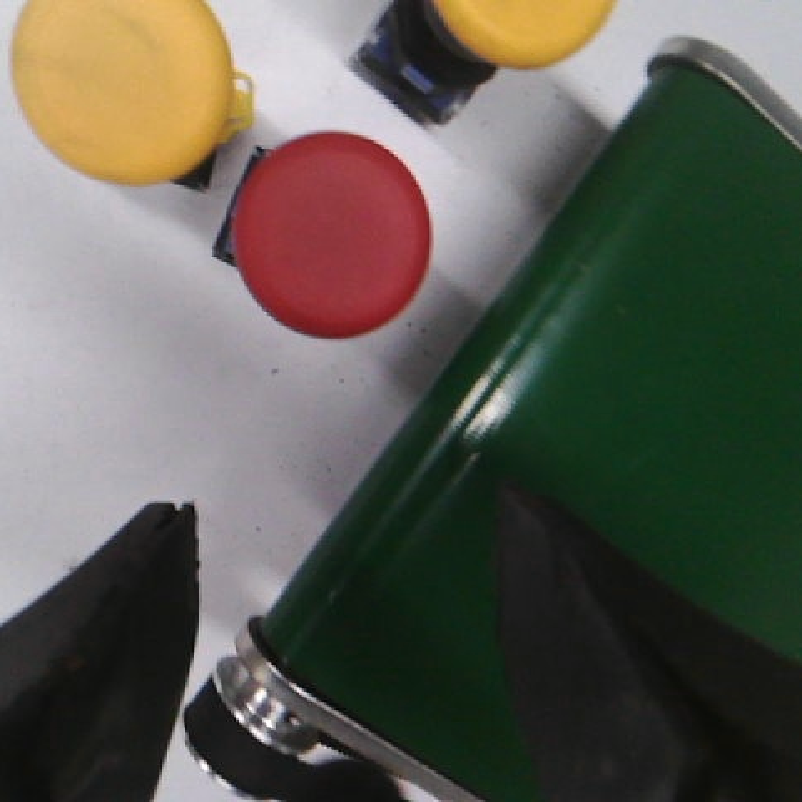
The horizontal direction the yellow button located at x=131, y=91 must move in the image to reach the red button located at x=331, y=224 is right.
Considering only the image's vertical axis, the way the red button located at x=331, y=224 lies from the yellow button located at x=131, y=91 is down.
